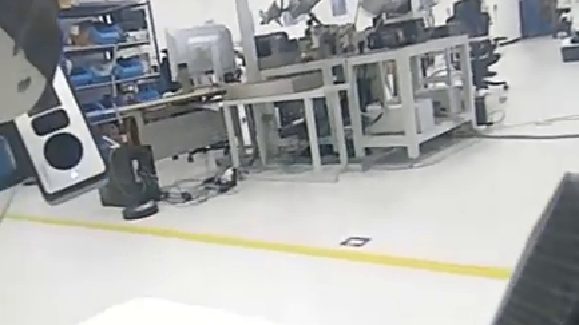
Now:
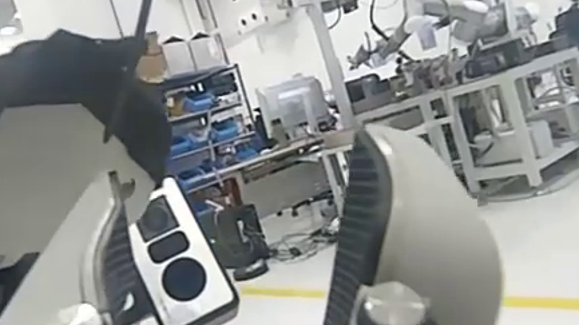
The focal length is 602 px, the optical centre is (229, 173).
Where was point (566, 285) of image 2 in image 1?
[425, 250]
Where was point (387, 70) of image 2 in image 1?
[296, 30]
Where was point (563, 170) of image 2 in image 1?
[438, 146]
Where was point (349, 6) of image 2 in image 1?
out of view
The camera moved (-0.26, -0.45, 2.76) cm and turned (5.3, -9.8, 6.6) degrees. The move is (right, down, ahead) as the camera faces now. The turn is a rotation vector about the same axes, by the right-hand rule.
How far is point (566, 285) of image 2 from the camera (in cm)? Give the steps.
Same point in image 1: (425, 250)
Lens distortion: small
With the camera's turn undone = (425, 250) rotated by (-5.3, 9.8, -6.6) degrees = (563, 284)
Parallax in x = 563 - 566 = -3 px, too small to triangulate
Estimated depth: about 230.1 cm
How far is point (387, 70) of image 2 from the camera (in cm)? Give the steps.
Same point in image 1: (296, 30)
Lens distortion: small
With the camera's turn undone = (296, 30) rotated by (-5.3, 9.8, -6.6) degrees = (387, 71)
Parallax in y = 71 - 70 = 1 px, too small to triangulate
Estimated depth: about 426.3 cm
